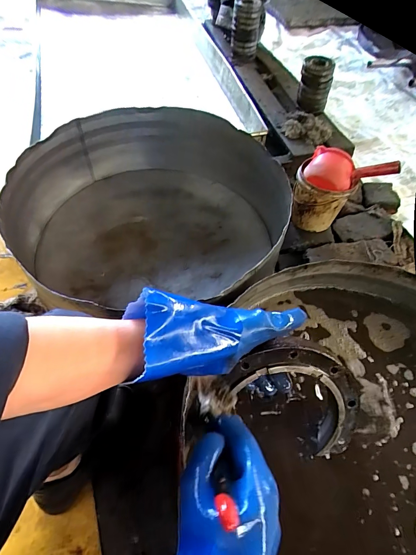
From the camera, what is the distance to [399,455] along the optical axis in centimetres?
47.7

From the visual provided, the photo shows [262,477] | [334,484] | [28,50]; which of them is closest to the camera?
[262,477]

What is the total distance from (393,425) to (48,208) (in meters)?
0.868

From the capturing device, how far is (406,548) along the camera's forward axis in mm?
415

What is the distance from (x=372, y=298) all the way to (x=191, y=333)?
0.520m

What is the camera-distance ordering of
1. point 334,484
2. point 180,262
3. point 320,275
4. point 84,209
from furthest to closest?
1. point 84,209
2. point 180,262
3. point 320,275
4. point 334,484

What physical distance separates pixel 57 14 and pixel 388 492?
6.641 feet

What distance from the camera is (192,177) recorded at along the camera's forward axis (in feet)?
3.231

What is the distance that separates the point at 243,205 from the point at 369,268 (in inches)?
15.90

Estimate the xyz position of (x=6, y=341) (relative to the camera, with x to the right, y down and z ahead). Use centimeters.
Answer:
(-16.9, 5.4, 27.6)

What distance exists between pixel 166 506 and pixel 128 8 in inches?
80.64

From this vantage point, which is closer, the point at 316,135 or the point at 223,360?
the point at 223,360

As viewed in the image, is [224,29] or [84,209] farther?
[224,29]

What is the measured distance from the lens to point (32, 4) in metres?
1.544

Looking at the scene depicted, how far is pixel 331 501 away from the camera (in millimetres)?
437

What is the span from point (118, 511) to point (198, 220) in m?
0.684

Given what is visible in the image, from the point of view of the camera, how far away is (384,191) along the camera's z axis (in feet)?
3.836

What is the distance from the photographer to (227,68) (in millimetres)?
1226

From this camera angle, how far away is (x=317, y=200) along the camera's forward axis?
948 millimetres

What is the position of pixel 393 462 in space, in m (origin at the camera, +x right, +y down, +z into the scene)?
(0.267, 0.266, 0.472)

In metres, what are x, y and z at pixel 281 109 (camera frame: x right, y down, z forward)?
(0.300, -0.687, 1.341)

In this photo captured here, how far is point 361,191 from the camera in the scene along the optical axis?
115.6 cm

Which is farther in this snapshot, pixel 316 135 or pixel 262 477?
pixel 316 135
